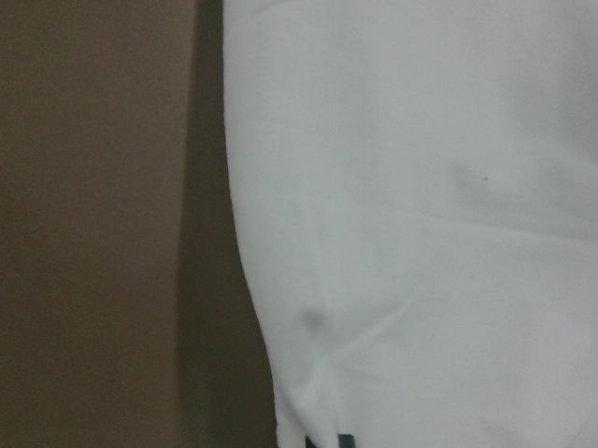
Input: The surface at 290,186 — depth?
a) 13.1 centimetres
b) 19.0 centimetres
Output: b
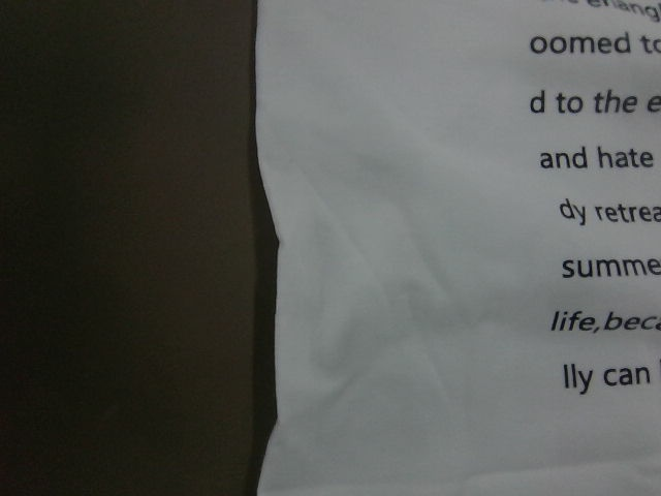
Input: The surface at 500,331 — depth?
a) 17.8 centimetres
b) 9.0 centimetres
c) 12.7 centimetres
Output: a
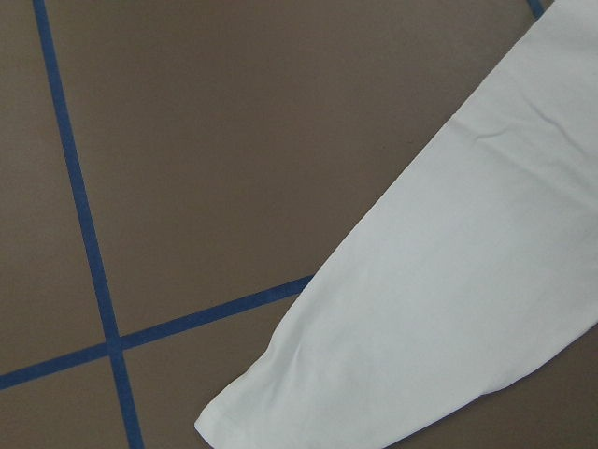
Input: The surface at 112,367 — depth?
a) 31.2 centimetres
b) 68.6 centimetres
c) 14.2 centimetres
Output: a
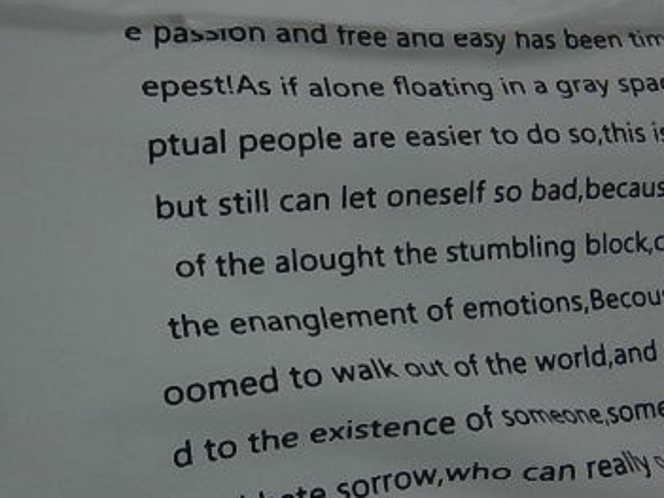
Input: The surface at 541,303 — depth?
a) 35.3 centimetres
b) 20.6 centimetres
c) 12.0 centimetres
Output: a
